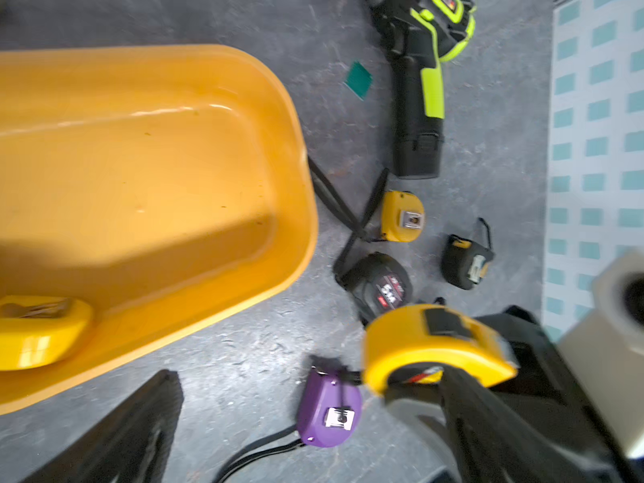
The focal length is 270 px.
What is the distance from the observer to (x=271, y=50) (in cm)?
24.9

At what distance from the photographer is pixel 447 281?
416mm

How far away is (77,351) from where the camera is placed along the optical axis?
165mm

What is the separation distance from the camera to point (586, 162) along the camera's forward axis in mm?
527

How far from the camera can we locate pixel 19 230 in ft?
0.560

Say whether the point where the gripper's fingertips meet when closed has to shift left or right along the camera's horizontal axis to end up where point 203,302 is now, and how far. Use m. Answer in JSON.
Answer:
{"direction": "left", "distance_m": 0.087}

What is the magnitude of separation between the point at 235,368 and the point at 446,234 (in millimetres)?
330

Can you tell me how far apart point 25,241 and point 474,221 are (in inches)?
20.43

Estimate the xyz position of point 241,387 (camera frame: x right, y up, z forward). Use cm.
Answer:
(-8.2, -13.6, 26.7)

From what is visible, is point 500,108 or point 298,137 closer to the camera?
point 298,137

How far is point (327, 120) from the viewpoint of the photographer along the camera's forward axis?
287mm

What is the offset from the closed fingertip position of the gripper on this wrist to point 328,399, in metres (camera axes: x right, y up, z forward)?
(0.012, -0.108, 0.194)

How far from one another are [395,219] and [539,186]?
1.320 feet

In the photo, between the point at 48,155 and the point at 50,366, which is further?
the point at 48,155

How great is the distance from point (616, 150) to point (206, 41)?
0.662m

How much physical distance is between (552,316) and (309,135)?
2.070 ft

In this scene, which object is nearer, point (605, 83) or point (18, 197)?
point (18, 197)

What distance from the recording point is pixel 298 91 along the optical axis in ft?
0.877

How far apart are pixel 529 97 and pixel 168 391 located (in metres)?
0.647

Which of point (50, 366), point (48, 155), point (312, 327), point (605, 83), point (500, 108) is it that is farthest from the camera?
point (605, 83)

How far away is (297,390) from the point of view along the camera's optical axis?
0.302 metres

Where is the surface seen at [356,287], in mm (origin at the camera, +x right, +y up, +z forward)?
(36, -46, 293)

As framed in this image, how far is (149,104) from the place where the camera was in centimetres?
20.2

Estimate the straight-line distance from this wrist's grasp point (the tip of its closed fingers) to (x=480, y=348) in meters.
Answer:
0.079

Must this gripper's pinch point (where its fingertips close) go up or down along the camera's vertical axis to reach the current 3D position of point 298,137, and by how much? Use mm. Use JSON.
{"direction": "up", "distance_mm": 124}

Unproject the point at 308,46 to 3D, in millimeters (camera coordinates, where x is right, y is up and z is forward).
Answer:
(-15, 184, 268)

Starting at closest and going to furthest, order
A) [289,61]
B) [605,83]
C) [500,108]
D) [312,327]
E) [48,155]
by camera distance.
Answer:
[48,155] → [289,61] → [312,327] → [500,108] → [605,83]
